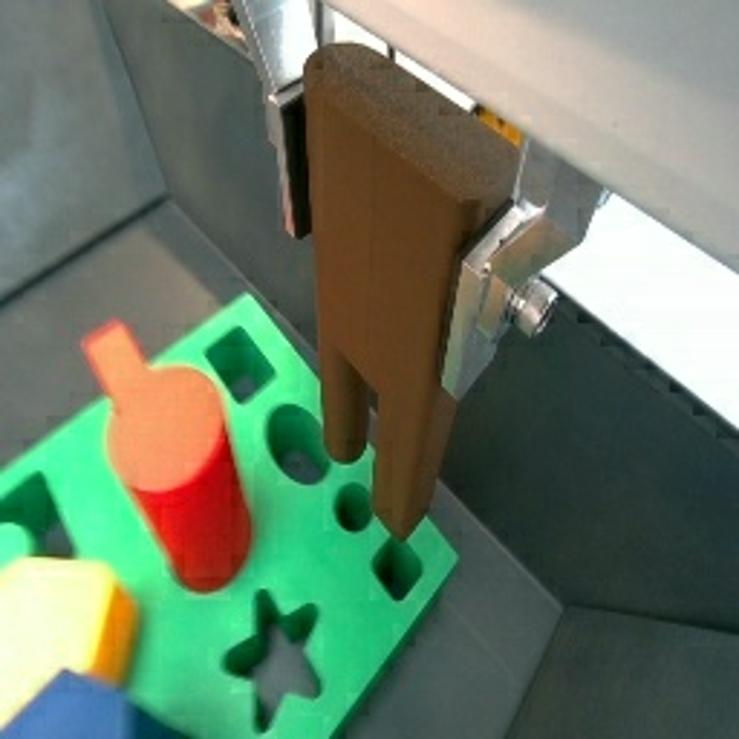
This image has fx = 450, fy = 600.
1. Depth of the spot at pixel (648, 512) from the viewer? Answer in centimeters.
About 26.3 centimetres from the camera.
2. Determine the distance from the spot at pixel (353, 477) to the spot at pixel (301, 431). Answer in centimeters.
I'd say 6.2 centimetres.
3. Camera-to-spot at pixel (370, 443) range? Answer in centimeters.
37.9 centimetres, roughly.
